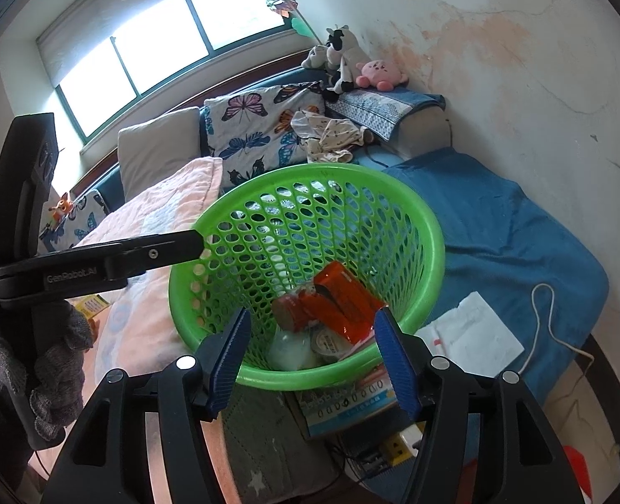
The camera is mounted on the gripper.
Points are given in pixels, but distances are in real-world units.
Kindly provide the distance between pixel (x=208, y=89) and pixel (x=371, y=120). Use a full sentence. The segment joining pixel (x=208, y=89) and pixel (x=371, y=120) has a length of 1090 mm.
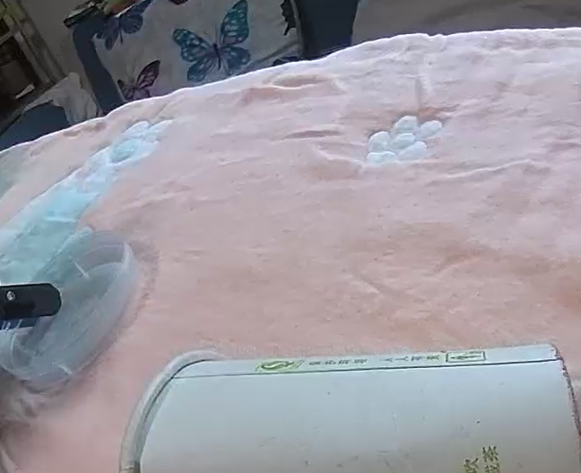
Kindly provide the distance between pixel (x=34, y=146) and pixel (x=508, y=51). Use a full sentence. The segment joining pixel (x=34, y=146) and pixel (x=508, y=51) has a length of 545 mm.
